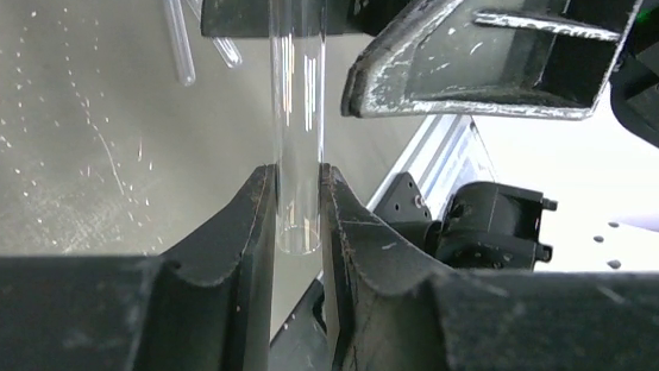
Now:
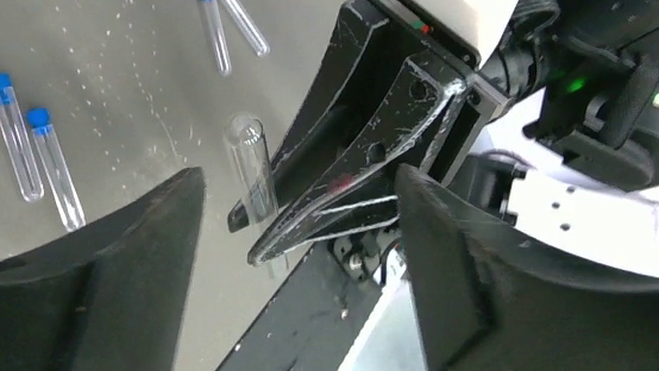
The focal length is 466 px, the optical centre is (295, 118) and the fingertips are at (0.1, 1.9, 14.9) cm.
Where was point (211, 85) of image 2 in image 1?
[168, 95]
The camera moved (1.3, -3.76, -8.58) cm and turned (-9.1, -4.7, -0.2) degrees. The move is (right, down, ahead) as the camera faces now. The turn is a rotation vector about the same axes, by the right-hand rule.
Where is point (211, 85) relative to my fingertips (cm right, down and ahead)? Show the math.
Same point in image 1: (168, 95)
Lens distortion: small
Without the rotation = (168, 95) rotated by (9.1, 4.7, 0.2) degrees = (206, 20)
Shift in y = 20 − 85 = -65 px
Pixels from centre = 20 − 118 = -98 px
Depth = (focal length × move down − pixels from centre × move ahead) ÷ shift = (466 × (-3.76) − (-98) × (-8.58)) ÷ (-65) = (-1752.16 − 840.84) ÷ (-65) = -2593 ÷ (-65) = 39.9 cm
Right of the camera = (x − centre x) × depth ÷ focal length = (211 − 295) × 39.9 ÷ 466 = -7.2 cm
Down from the camera = (y − centre y) × depth ÷ focal length = (85 − 118) × 39.9 ÷ 466 = -2.8 cm
Offset = (right, down, depth) − fingertips = (-7.2, -2.8, 39.9) − (0.1, 1.9, 14.9) = (-7.3, -4.7, 25.0) cm
Would the fingertips close on that exact spot? no
